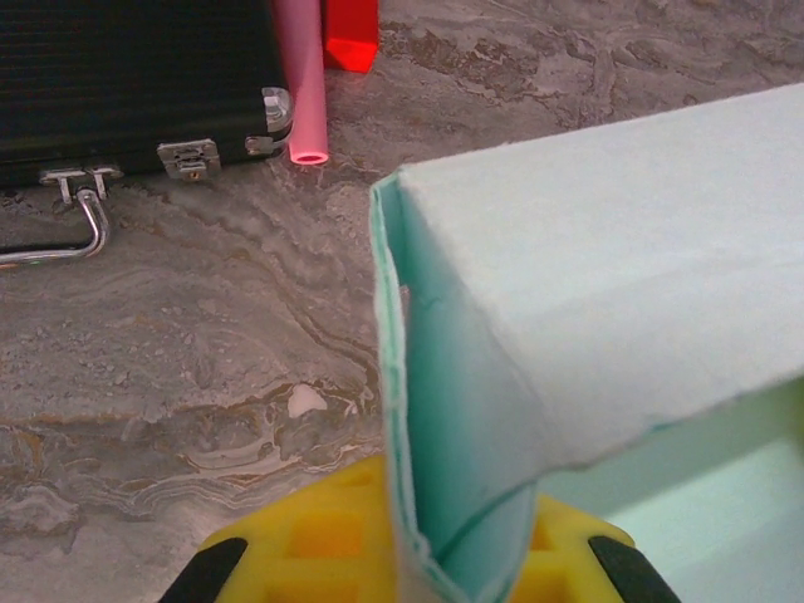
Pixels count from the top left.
- Compute the position of the pink tube relative to the camera in inches. Axis convention: x right, y down, z forward.
= (-2.5, -6.2, 10.8)
